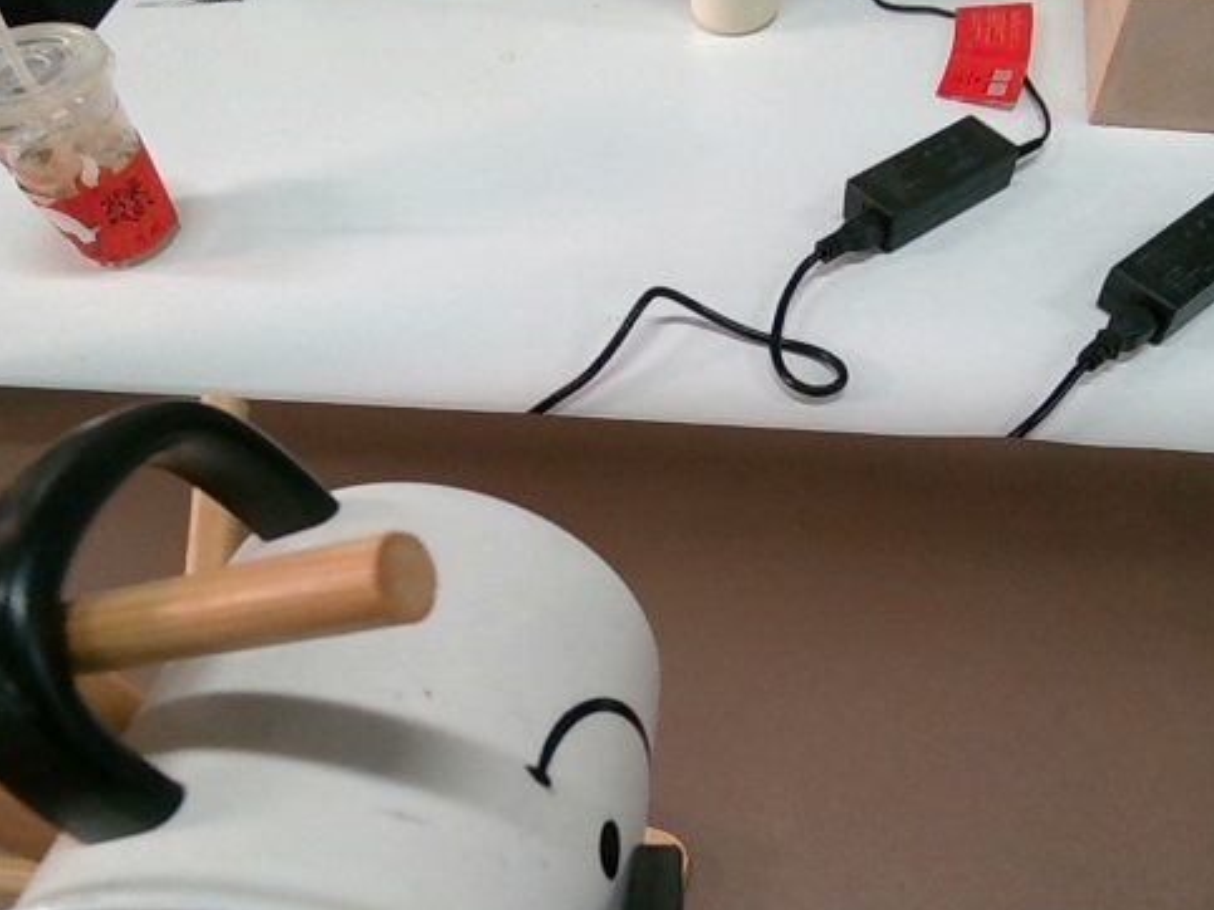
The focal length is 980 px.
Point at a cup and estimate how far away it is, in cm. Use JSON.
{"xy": [64, 134], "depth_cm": 58.4}
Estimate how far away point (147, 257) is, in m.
0.651
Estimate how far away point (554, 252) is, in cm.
63.0
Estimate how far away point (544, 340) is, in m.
0.589
